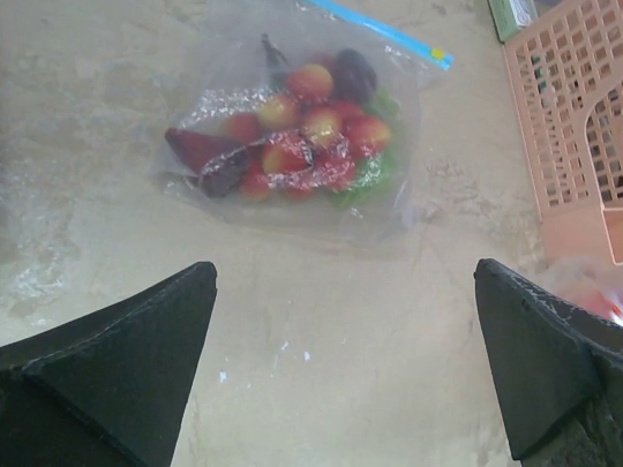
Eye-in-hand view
how far is the hand from the round red apple near (367,133) at the finger tips
No need to be exact. 23 cm.
Relative to the hand, does the bag near (295,138) fall on the left or right? Left.
Determine the axial distance between the fingertips and the bag near (295,138). No need to be exact. 19 cm.
